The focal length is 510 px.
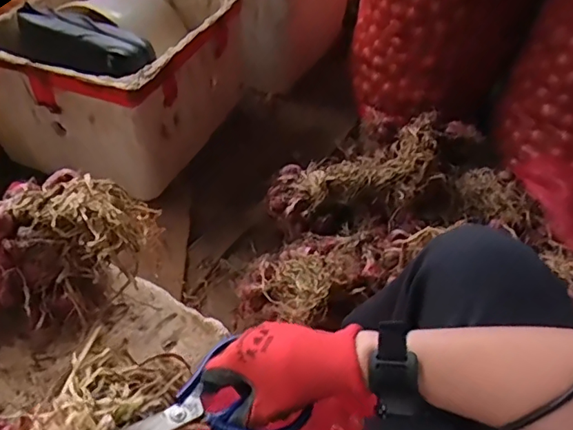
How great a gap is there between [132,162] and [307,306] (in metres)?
0.488

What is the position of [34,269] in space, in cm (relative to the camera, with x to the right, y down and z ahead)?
(-26.8, 5.8, 53.0)

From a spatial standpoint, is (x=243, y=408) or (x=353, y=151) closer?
(x=243, y=408)

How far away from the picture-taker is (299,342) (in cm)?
41.6

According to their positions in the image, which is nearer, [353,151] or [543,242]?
[543,242]

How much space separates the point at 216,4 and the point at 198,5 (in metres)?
0.054

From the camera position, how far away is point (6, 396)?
0.512m

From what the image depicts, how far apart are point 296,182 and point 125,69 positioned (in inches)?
16.85

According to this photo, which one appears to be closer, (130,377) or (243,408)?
(243,408)

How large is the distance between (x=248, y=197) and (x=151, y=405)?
0.927 meters

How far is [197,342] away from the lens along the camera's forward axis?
586 mm

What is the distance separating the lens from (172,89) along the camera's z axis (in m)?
1.065

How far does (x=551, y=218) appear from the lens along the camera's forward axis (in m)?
1.193

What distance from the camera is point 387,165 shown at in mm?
1119

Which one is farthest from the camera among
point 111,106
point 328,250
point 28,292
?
point 328,250

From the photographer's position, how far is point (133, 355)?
561mm

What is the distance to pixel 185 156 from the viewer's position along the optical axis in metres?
1.266

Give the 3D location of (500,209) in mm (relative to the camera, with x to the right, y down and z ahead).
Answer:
(485, -11, 1191)

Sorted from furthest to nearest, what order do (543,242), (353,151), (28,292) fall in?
1. (353,151)
2. (543,242)
3. (28,292)

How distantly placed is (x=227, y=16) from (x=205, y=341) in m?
0.878

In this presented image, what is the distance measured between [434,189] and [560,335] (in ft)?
2.518

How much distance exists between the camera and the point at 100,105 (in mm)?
973

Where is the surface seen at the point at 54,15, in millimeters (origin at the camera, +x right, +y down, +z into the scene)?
(-476, -409, 1042)
